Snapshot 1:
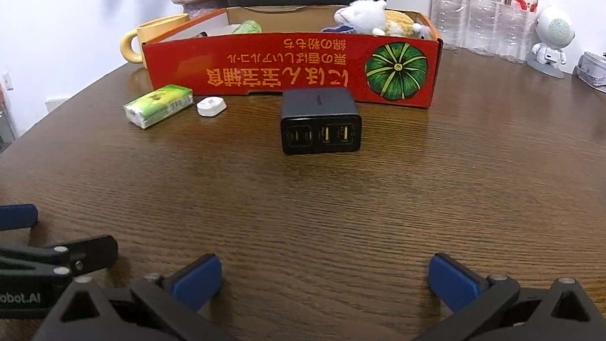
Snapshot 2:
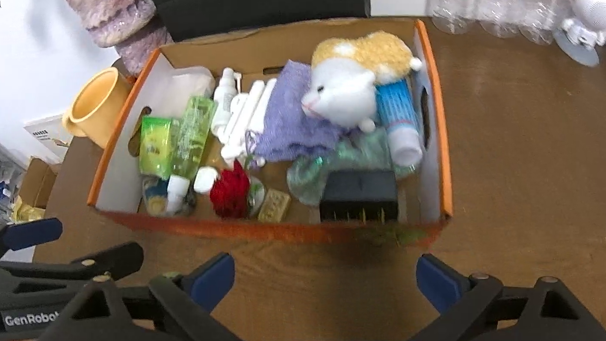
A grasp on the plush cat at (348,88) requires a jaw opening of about 5.9 cm.
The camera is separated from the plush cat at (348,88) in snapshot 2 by 24.6 cm.
